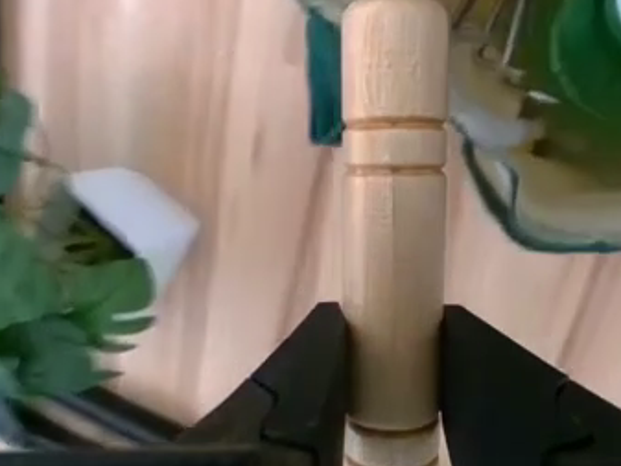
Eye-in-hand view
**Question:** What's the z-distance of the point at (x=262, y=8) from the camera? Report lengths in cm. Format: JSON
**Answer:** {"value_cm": 31.0}

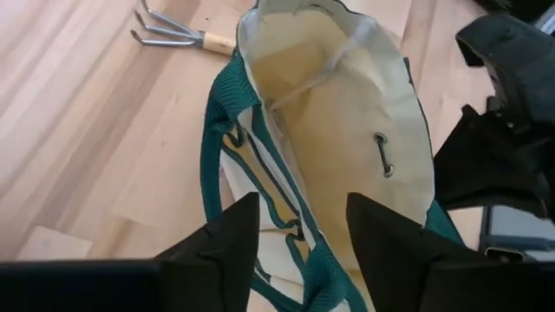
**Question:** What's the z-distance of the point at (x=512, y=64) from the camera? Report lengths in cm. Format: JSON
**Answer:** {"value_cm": 11.8}

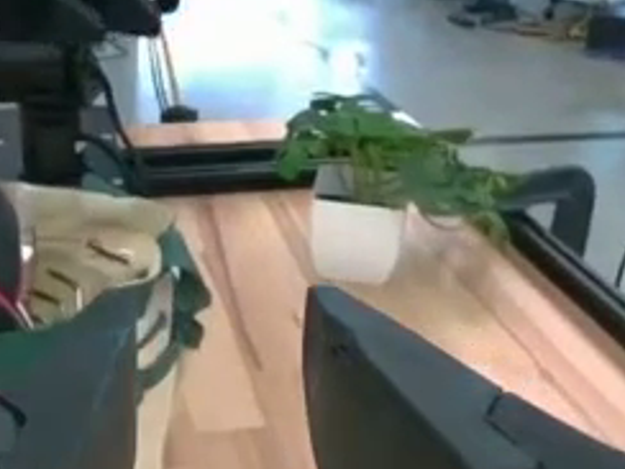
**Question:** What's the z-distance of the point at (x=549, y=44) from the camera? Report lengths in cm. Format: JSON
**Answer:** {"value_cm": 454.2}

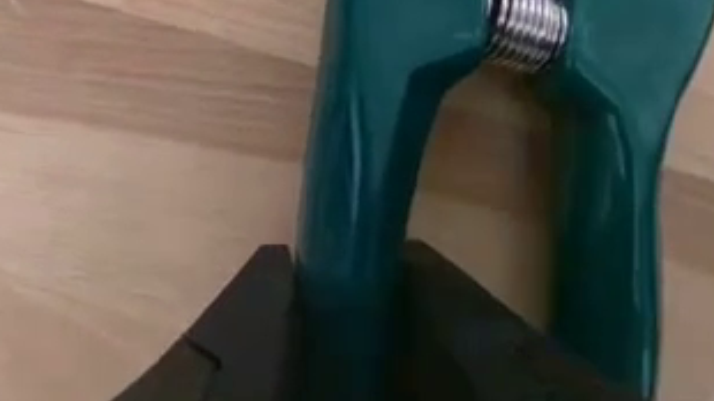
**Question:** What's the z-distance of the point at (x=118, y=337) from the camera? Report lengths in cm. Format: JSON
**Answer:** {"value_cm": 11.6}

